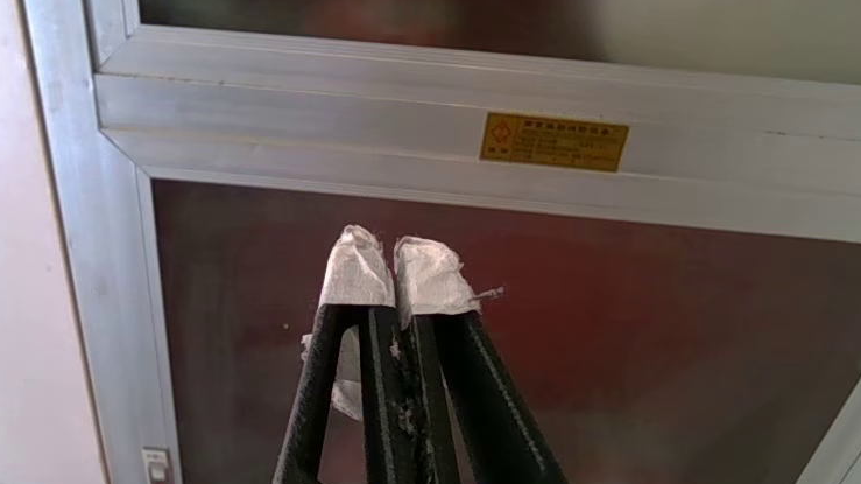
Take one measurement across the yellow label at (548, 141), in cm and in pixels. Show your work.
True size ≈ 9.3 cm
Opposite edges: (484, 135), (622, 148)
Size in pixels = √((622 − 484)² + (148 − 135)²) = 139 px
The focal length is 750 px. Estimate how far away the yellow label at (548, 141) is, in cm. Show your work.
Depth = focal length × true size ÷ size in pixels = 750 × 9.3 ÷ 139 = 50.2 cm
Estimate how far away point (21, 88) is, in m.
0.765
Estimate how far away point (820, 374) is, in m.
0.586
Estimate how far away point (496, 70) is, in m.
0.489
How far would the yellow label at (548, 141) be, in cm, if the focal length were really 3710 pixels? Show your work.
Depth = focal length × true size ÷ size in pixels = 3710 × 9.3 ÷ 139 = 248.2 cm
